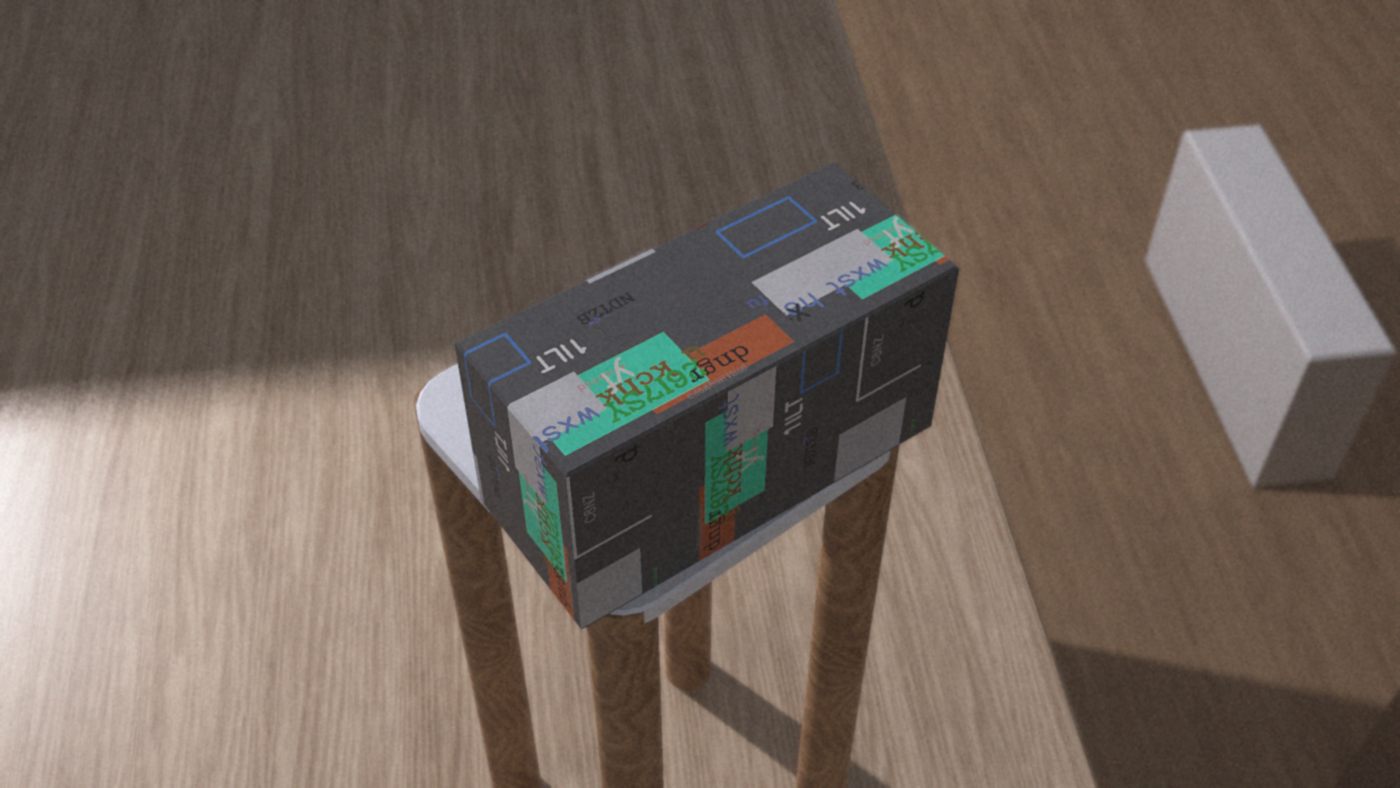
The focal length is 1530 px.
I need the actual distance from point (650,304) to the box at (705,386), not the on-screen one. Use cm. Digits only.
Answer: 3.2
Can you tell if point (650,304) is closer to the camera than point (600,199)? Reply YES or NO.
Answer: YES
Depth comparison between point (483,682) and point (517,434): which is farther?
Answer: point (483,682)
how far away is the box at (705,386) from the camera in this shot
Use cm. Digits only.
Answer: 38.6
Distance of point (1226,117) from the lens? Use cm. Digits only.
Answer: 236.5
